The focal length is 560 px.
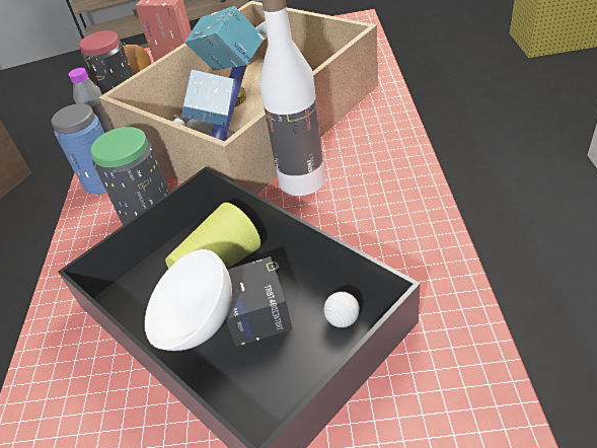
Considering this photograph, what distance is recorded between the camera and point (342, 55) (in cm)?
94.7

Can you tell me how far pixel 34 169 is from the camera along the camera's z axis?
8.623ft

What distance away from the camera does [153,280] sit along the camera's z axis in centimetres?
78.5

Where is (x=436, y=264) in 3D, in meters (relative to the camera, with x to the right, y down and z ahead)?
(0.182, 0.053, 0.746)

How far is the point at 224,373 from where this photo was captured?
26.00 inches

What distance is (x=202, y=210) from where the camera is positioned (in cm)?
86.7

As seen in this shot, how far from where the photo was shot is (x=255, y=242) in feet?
2.491

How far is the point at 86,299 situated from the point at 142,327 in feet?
0.275

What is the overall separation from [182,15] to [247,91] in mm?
195

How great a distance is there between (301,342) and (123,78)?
0.670 m

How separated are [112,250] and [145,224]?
60mm

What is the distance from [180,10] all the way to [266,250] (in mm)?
578

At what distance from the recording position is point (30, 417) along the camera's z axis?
65.2cm

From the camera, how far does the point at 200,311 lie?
2.212ft

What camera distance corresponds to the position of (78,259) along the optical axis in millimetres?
730

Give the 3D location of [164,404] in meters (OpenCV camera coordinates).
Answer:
(-0.157, 0.212, 0.643)

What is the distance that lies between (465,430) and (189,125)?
65.9cm

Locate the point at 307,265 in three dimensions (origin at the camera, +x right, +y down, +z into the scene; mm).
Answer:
(12, 57, 769)
